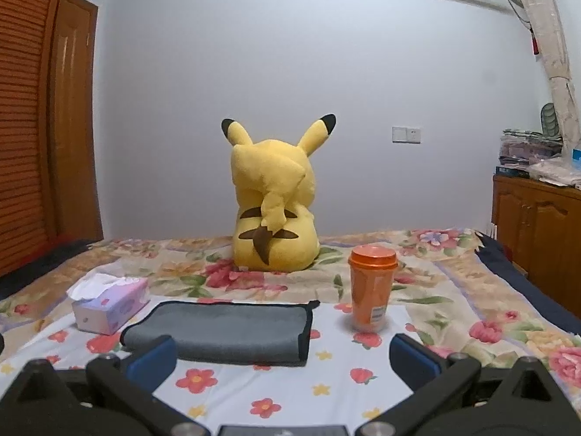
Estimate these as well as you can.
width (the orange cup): 64 millimetres
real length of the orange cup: 143 millimetres
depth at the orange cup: 481 millimetres
